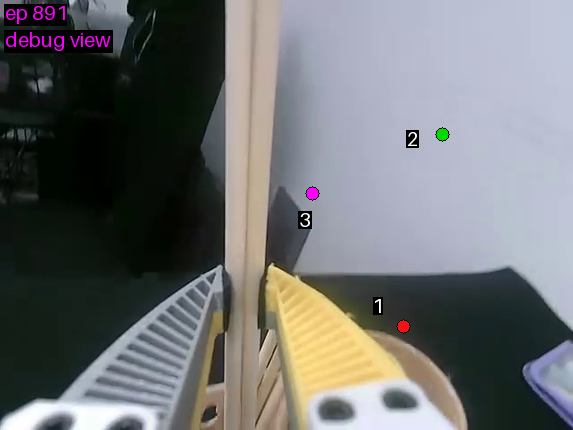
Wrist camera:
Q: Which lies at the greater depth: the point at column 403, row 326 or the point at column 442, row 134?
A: the point at column 442, row 134
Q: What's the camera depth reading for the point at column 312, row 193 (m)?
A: about 1.19 metres
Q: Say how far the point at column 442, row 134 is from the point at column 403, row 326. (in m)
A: about 0.47 metres
